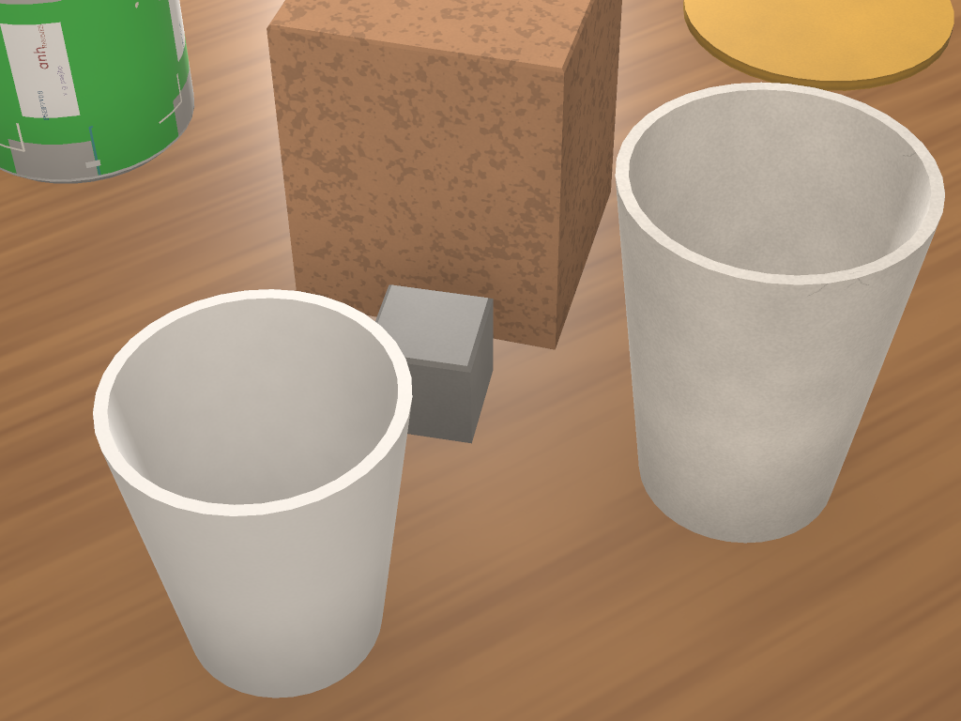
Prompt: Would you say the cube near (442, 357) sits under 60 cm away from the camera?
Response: Yes

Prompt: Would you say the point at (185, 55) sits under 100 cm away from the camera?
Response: Yes

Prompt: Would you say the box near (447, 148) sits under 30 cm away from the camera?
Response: No

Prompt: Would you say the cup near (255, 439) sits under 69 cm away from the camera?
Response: Yes

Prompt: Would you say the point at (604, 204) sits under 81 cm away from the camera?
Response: Yes

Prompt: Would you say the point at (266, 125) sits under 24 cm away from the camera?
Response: No

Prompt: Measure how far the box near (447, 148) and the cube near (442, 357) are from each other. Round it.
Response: 5 cm

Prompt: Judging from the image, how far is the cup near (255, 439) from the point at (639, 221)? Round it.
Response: 11 cm

